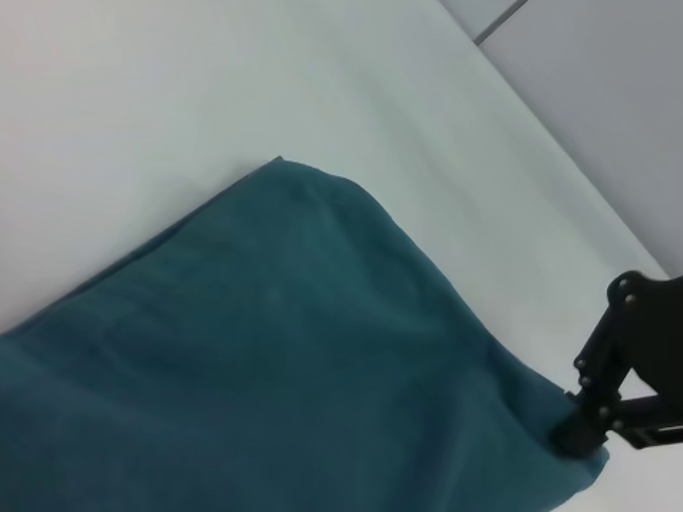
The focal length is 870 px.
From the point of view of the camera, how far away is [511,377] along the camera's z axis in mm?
446

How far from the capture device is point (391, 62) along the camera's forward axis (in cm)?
64.5

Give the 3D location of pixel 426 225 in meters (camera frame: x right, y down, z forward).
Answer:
(0.052, -0.019, 0.538)

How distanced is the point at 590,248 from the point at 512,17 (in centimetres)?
22.5

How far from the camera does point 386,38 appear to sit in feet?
2.19

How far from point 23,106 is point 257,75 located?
17.3 centimetres

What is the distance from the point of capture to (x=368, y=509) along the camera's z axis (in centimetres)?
34.8

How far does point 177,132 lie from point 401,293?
0.14 meters

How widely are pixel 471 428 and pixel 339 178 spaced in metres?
0.15

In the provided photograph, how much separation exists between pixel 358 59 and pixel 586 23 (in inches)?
9.84

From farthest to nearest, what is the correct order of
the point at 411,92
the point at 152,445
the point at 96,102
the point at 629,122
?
the point at 629,122, the point at 411,92, the point at 96,102, the point at 152,445

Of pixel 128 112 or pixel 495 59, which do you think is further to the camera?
pixel 495 59

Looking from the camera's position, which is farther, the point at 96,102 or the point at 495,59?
the point at 495,59

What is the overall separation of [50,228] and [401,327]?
0.18 m

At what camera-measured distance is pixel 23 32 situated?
38.6 cm

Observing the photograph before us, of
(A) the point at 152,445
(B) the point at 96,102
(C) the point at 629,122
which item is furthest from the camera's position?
(C) the point at 629,122

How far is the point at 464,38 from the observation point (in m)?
0.78

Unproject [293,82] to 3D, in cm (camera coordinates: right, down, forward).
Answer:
(-2.9, -10.6, 52.8)

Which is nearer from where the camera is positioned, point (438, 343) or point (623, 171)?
point (438, 343)

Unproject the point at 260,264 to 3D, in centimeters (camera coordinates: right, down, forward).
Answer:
(-3.6, 0.4, 39.0)

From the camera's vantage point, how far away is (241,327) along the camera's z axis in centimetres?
35.9

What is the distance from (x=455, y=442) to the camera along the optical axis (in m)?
0.40

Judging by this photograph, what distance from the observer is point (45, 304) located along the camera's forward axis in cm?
31.0
